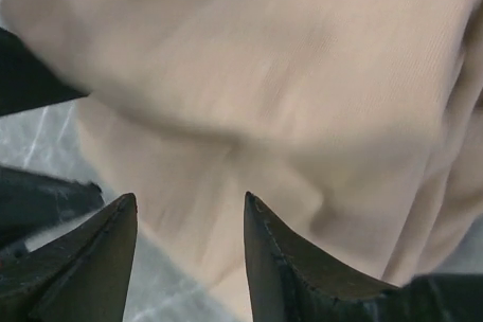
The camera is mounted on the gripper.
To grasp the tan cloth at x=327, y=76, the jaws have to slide right.
